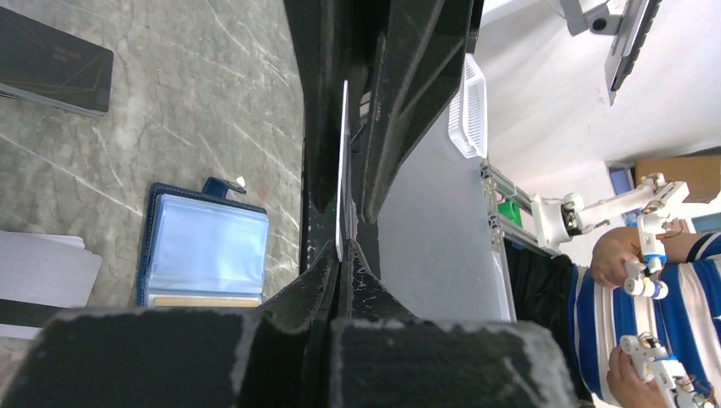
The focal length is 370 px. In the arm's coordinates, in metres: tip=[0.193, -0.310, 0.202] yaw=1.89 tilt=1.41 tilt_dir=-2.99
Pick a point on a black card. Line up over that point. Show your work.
Black card: pixel (51, 59)
Going straight down, the gripper lands at: (170, 304)
Gap right in the image ≈ -0.115 m
Gap up in the image ≈ 0.144 m
Image right, in the arm's axes = (cos(yaw), sin(yaw)) = (cos(1.89), sin(1.89)) = (-0.314, 0.949)
Image up, in the arm's axes = (-sin(yaw), cos(yaw)) = (-0.949, -0.314)
Move = gap right × image right + gap up × image up = -0.115 × (-0.314, 0.949) + 0.144 × (-0.949, -0.314) = (-0.101, -0.154) m
Goal = tip + move = (0.193, -0.310) + (-0.101, -0.154) = (0.092, -0.464) m
Length of the move = √((-0.101)² + (-0.154)²) = 0.184 m
Lined up before moving (within 0.02 m)? 0.184 ≥ 0.02, so no
